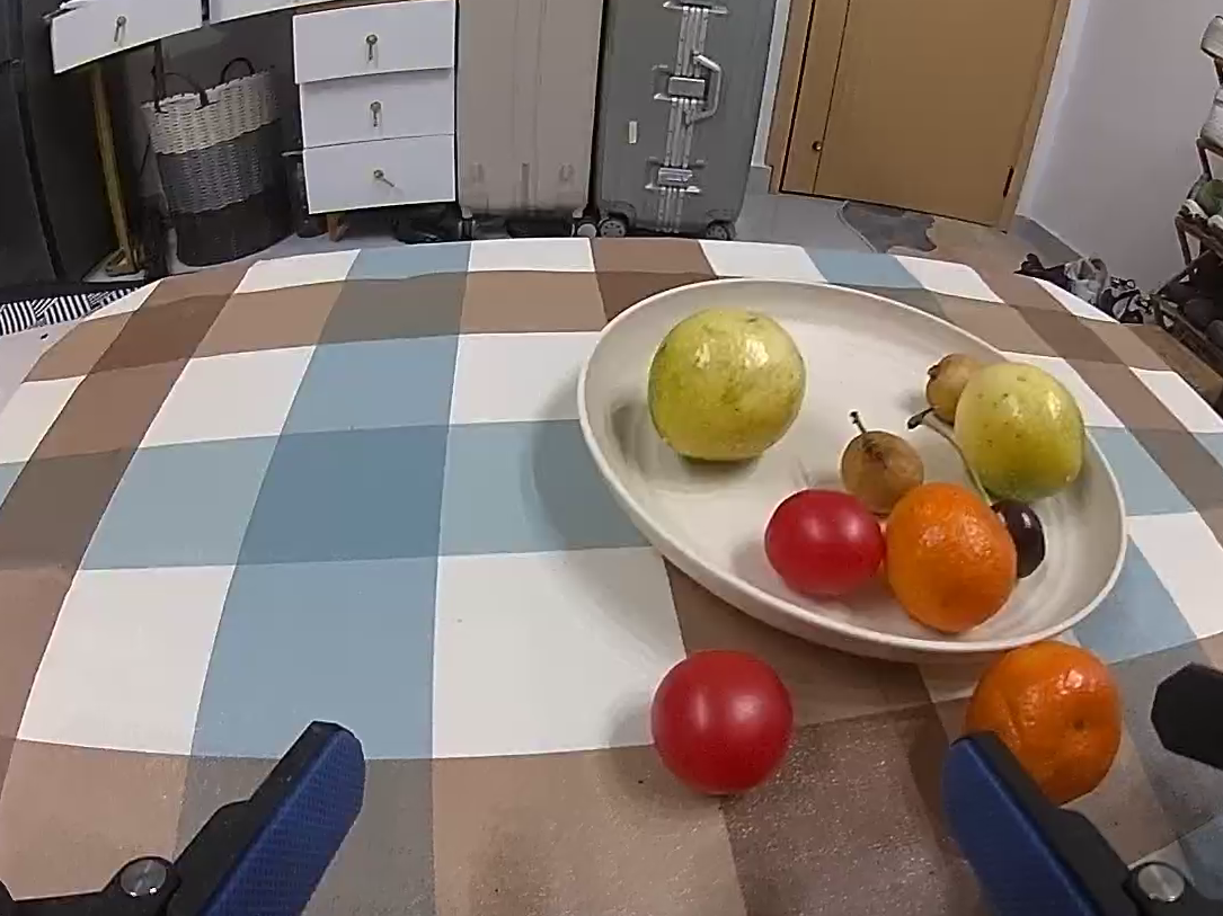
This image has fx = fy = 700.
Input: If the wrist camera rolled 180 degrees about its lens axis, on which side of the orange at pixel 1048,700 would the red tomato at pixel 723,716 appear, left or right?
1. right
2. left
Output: 1
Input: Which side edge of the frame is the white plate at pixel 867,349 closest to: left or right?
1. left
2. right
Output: 2
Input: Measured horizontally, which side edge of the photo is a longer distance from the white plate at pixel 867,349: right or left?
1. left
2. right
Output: 1
